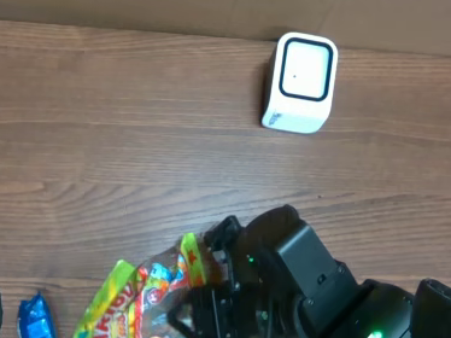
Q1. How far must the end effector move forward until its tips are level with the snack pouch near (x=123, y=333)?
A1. 242 mm

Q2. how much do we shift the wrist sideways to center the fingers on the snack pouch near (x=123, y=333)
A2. 90 mm left

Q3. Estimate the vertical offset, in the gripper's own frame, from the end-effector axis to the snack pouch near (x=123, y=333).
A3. 299 mm down

